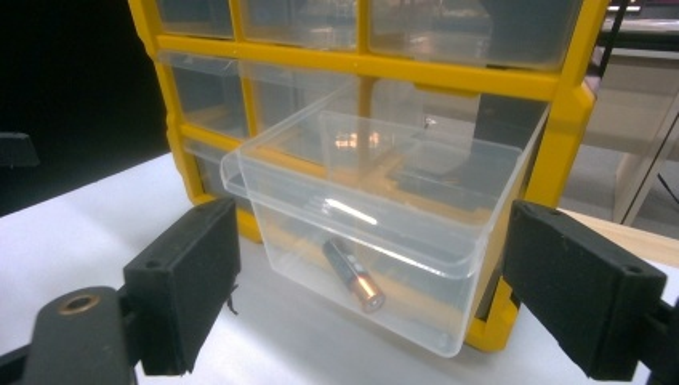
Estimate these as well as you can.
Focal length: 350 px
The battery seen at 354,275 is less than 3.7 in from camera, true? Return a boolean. False
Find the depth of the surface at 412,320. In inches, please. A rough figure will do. 6 in.
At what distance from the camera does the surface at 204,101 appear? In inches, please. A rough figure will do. 14 in.
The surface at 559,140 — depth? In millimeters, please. 175 mm.
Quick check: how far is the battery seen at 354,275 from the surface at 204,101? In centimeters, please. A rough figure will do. 28 cm.
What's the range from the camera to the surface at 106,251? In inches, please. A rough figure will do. 16 in.
